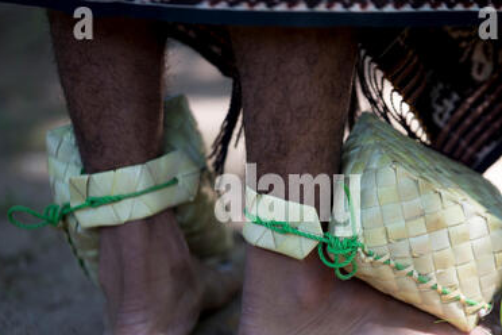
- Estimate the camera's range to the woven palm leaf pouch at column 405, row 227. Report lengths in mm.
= 1009
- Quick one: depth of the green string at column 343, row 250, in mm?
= 1008
